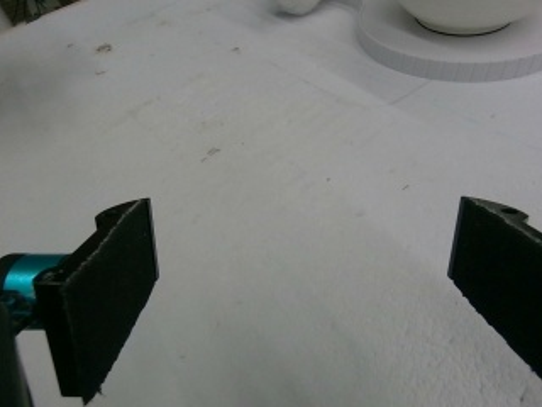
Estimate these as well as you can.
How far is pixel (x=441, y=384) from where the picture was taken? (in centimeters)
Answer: Looks like 14.4cm.
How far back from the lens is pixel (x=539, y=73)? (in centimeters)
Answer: That's 26.0cm.
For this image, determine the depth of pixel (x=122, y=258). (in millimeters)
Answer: Estimated at 84mm.
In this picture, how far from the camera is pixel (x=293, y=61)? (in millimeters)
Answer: Pixel (x=293, y=61) sits about 319mm away.
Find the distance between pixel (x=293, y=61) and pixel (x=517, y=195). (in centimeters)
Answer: About 20.3cm apart.
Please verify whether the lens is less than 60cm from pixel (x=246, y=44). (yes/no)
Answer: Yes.
